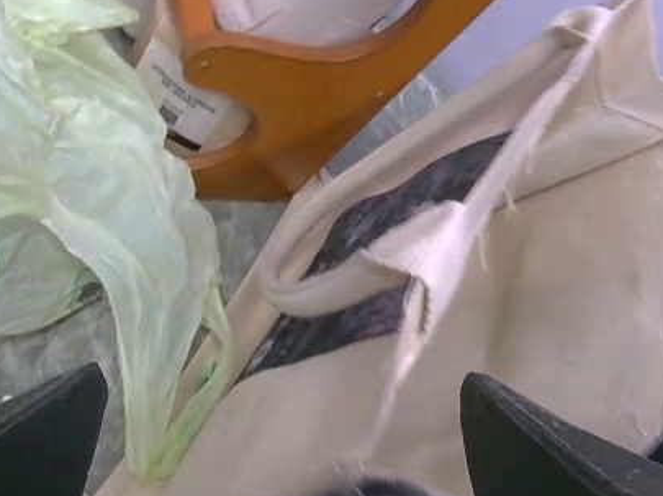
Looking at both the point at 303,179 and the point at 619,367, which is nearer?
the point at 619,367

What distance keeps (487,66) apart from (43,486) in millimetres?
756

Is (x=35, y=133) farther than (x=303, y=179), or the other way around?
(x=303, y=179)

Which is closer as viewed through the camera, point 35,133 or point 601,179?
point 35,133

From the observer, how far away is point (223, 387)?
42.7 centimetres

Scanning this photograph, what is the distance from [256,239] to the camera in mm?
534

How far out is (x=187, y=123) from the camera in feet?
1.494

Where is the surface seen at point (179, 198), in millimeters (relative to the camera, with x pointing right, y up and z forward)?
(-101, 32, 424)

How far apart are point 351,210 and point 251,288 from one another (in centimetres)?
14.5

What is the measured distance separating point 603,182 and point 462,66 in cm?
44.5

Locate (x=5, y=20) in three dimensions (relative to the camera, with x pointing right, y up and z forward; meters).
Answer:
(-0.176, 0.122, 0.348)

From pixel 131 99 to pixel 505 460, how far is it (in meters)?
0.359

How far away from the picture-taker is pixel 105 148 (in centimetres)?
38.4

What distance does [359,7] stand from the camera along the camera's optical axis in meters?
0.372

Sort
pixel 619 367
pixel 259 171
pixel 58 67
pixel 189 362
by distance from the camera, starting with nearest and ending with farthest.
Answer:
1. pixel 619 367
2. pixel 58 67
3. pixel 189 362
4. pixel 259 171

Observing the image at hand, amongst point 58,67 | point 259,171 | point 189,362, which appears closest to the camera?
point 58,67

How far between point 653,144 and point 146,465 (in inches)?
14.19

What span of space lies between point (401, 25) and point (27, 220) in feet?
0.789

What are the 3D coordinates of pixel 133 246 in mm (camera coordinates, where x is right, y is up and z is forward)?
(-121, 1, 389)

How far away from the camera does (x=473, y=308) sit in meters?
0.414

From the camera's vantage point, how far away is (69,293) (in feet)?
1.308

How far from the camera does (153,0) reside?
1.466 ft

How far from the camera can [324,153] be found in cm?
50.5
